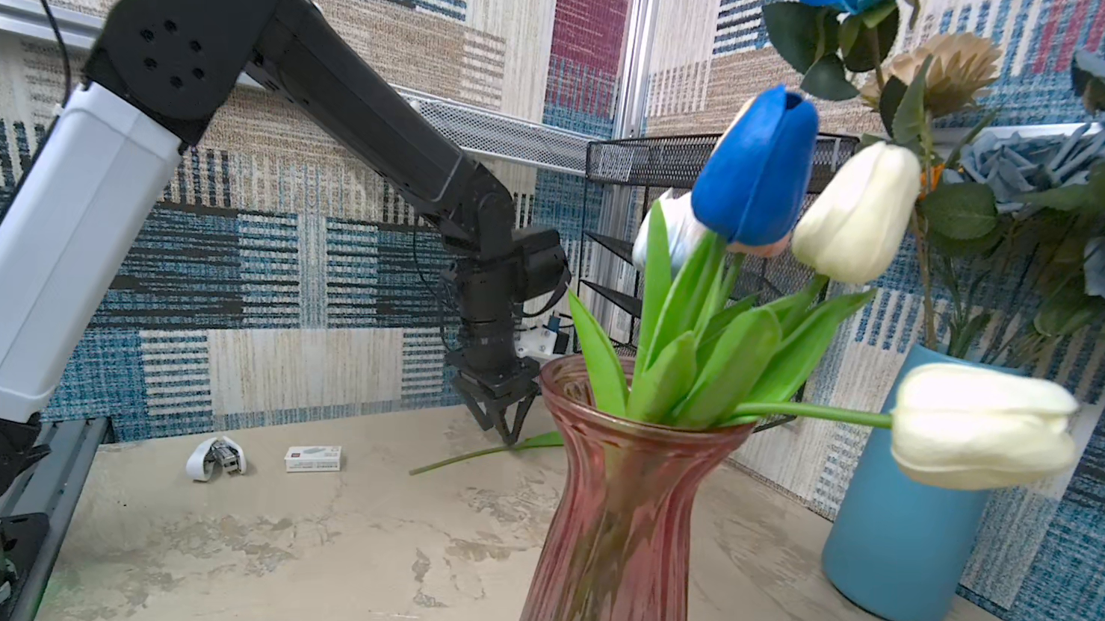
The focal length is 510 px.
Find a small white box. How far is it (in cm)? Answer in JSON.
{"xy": [317, 457], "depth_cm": 56.6}
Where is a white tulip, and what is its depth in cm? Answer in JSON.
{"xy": [979, 423], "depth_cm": 14.5}
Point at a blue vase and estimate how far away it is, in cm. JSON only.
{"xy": [905, 529], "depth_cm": 41.2}
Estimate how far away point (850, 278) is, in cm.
18.3
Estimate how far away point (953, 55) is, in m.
0.413
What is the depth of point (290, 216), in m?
0.662
